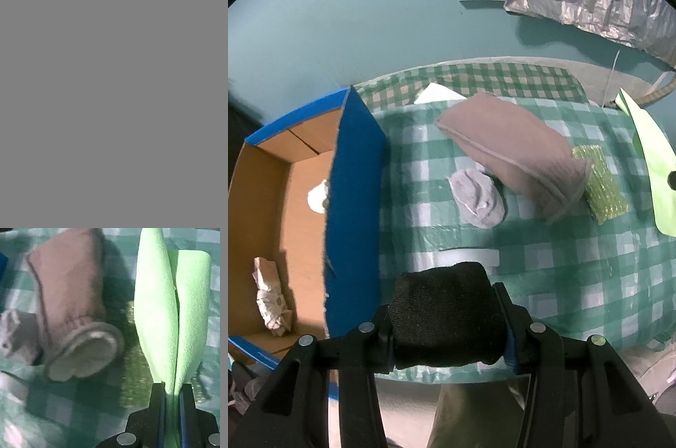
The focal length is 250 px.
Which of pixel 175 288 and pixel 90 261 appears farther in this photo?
pixel 90 261

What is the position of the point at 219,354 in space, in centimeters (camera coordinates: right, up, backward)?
(10.0, -1.6, -21.2)

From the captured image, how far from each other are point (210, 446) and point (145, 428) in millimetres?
24

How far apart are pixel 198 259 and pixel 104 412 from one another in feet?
0.59

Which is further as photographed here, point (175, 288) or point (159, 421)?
point (175, 288)

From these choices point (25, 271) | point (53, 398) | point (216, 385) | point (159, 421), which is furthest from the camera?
point (25, 271)

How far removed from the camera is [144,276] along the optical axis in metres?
0.13

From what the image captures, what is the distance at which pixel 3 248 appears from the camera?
1.267 ft

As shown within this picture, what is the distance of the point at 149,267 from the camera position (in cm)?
12.6

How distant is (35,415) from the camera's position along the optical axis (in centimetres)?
28.2

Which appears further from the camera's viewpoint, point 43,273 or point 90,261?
point 43,273

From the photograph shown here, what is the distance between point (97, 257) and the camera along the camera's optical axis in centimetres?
25.6

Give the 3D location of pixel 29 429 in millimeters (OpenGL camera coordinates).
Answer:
(-105, -112, -282)

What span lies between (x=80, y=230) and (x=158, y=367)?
0.24 m

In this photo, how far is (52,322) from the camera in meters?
0.23

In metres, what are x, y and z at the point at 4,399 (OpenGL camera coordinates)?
(-0.147, -0.082, -0.308)

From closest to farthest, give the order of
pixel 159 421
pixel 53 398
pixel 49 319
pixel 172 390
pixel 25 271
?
pixel 159 421 → pixel 172 390 → pixel 49 319 → pixel 53 398 → pixel 25 271

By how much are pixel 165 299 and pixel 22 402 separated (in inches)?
9.74

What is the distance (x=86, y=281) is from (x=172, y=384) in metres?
0.15

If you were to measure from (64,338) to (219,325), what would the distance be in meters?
0.14

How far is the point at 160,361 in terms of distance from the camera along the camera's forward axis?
11.4 centimetres

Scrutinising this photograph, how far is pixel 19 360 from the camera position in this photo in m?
0.28

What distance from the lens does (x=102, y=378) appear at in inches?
10.09
